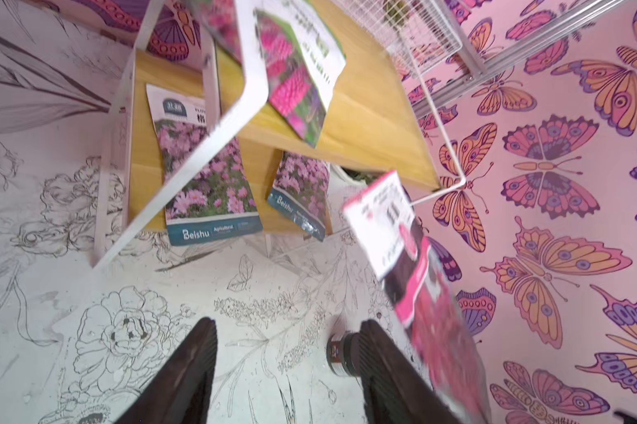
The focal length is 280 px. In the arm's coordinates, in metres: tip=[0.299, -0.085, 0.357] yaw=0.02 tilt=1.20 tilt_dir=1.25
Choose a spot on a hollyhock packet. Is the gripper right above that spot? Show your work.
Hollyhock packet: at (297, 198)
Spot straight below the gripper: (88, 367)
Gap right in the image ≈ 0.153 m
Gap up in the image ≈ 0.181 m
Image right, in the arm's axes = (cos(yaw), sin(yaw)) = (cos(0.02), sin(0.02)) = (1.000, 0.020)
Image up, in the arm's axes = (-sin(yaw), cos(yaw)) = (-0.020, 1.000)
Move = gap right · image right + gap up · image up = 0.153 · (1.000, 0.020) + 0.181 · (-0.020, 1.000) = (0.149, 0.184) m
Target = tip + move = (0.299, -0.085) + (0.149, 0.184) = (0.448, 0.099) m
Distance to move = √(0.149² + 0.184²) = 0.237 m
Lined up (within 0.02 m)? 0.237 ≥ 0.02, so no
